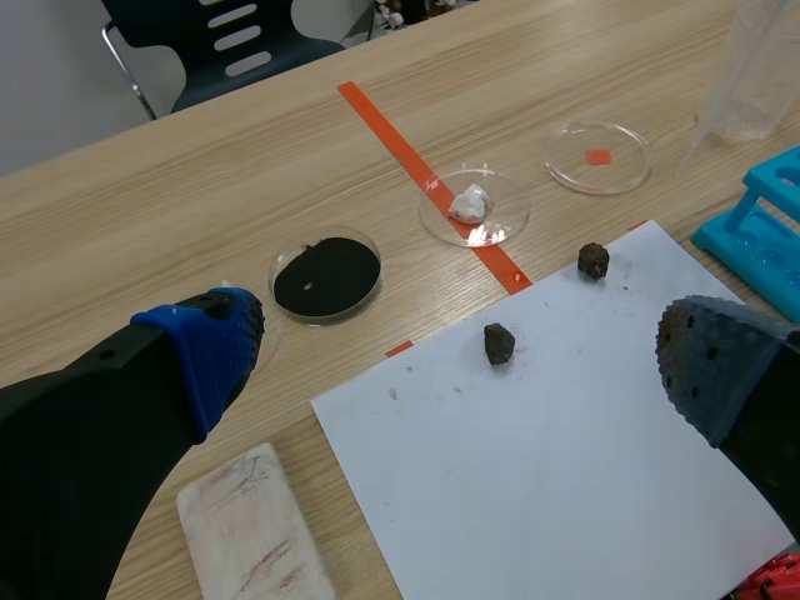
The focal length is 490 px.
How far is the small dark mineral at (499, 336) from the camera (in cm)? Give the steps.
Real size: about 2.7 cm
Endpoints: (498, 322), (501, 362)
Size in the image = sqrt((501 - 498)^2 + (362 - 322)^2) = 40 px
Depth = focal length * real size / size in the image = 490 * 2.7 / 40 = 33.1 cm
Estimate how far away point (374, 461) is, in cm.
30.5
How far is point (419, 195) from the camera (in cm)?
43.1
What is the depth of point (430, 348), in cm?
34.7
